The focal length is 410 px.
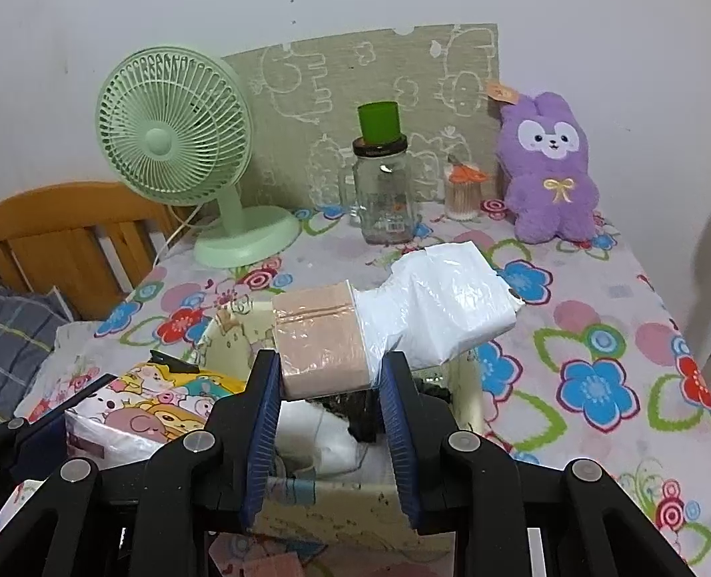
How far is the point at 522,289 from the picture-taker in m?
0.443

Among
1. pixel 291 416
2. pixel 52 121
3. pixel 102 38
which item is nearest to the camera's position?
pixel 291 416

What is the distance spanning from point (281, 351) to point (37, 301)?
3.506ft

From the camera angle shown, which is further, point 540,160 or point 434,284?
point 540,160

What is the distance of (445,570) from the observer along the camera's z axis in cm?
21.8

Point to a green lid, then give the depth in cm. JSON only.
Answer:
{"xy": [379, 123], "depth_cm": 47.8}

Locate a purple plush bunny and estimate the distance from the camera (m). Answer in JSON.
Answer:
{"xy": [550, 171], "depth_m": 0.480}

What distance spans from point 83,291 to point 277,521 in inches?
37.16

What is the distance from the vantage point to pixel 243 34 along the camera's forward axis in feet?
1.761

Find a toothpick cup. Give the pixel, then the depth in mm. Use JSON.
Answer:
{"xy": [464, 194], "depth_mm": 565}

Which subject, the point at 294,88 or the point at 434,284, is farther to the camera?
the point at 294,88

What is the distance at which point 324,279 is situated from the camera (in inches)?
20.32

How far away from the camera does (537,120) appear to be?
0.499m

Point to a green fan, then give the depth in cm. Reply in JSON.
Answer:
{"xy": [180, 151], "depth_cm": 42.9}

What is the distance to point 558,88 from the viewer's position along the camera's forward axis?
1.702 ft

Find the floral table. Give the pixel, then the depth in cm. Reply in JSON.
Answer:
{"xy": [567, 337], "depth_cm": 37.0}

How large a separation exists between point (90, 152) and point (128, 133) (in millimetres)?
399

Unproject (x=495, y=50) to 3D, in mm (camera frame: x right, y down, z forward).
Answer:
(212, -344, 506)

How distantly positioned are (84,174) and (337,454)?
2.641 feet

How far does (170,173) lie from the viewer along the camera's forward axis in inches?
17.75

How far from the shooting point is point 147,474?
6.6 cm

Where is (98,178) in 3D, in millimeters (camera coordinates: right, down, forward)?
(-538, -225, 719)
